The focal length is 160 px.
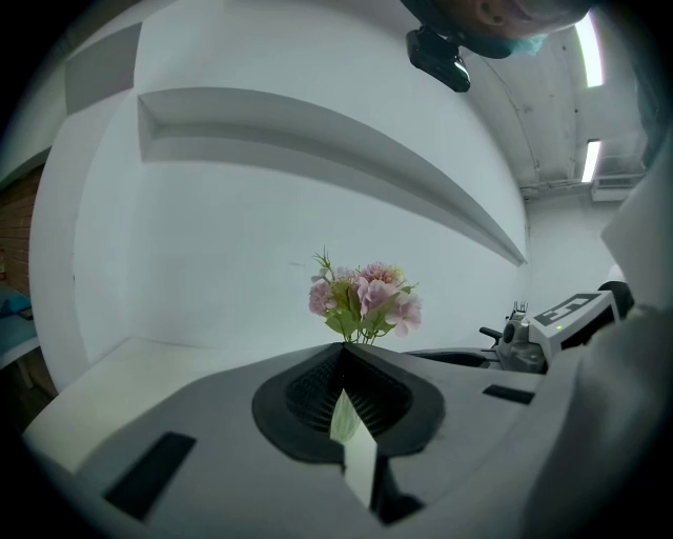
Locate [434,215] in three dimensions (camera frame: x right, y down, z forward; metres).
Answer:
(0.506, -0.276, 0.738)

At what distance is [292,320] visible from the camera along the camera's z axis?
0.466 meters

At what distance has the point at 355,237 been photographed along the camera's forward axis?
547 mm

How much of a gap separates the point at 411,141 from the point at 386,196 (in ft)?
0.751

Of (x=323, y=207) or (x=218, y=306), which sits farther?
(x=323, y=207)

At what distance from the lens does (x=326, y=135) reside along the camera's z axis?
0.429m

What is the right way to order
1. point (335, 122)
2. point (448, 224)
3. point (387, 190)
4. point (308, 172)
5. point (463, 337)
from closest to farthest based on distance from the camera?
point (335, 122) → point (308, 172) → point (387, 190) → point (448, 224) → point (463, 337)

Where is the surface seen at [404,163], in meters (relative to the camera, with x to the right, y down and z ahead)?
(0.259, -0.410, 0.533)

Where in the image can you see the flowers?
(366, 300)

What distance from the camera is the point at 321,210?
19.29 inches

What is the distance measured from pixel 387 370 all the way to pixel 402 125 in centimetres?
69.0

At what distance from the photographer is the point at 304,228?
470 mm

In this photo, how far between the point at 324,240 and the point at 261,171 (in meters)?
0.291

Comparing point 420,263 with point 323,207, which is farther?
point 420,263

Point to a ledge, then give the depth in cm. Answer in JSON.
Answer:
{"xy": [347, 147], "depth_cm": 48.8}

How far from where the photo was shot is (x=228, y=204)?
376 mm

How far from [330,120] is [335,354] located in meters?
0.556

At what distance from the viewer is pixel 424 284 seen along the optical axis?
71.9 cm

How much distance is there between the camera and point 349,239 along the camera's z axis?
1.760 ft
